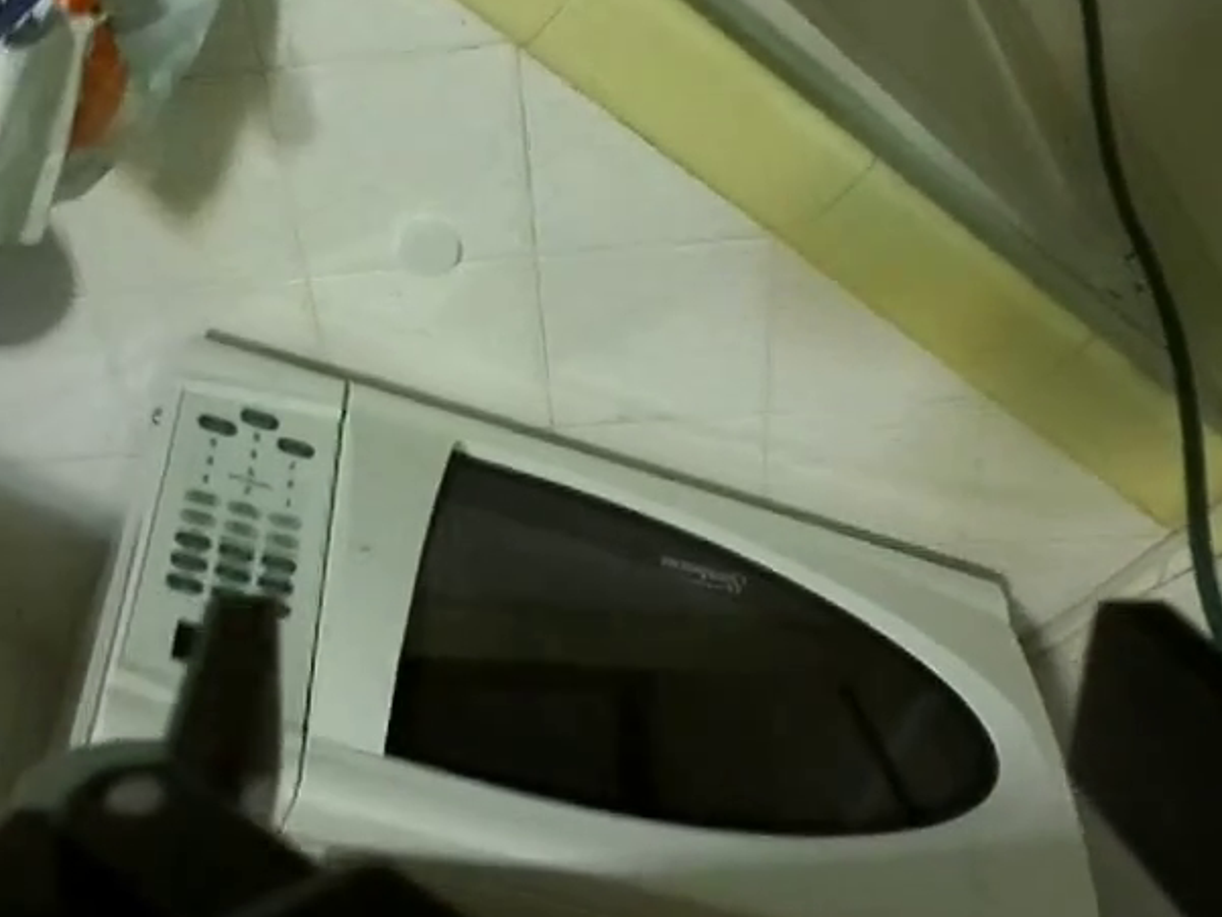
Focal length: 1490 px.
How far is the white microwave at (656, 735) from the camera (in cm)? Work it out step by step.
True size ≈ 46.4 cm
Edges: (109, 568), (1087, 868)
Size in pixels = √((1087 - 109)² + (868 - 568)²) = 1023 px
Depth = focal length × true size / size in pixels = 1490 × 46.4 / 1023 = 67.6 cm
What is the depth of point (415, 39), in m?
0.61
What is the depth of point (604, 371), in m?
0.73
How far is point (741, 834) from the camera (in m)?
0.61
